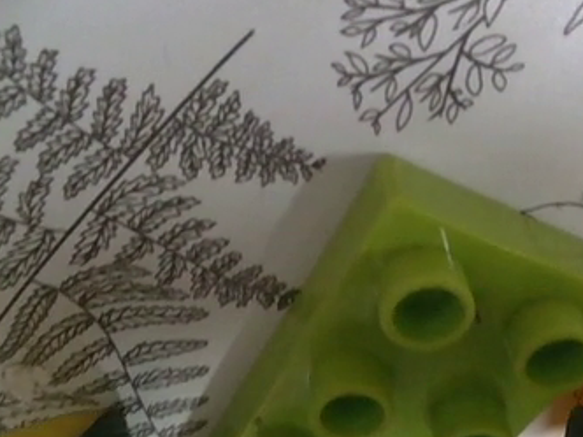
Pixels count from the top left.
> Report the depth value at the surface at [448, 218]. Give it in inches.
Approx. 2.7 inches.
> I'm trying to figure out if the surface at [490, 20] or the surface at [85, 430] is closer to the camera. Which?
The surface at [490, 20].
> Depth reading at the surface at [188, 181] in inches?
Approx. 3.0 inches.
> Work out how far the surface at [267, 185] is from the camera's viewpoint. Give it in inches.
Approx. 3.0 inches.
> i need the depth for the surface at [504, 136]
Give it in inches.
Approx. 2.8 inches.
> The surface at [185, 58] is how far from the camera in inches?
Approx. 2.7 inches.
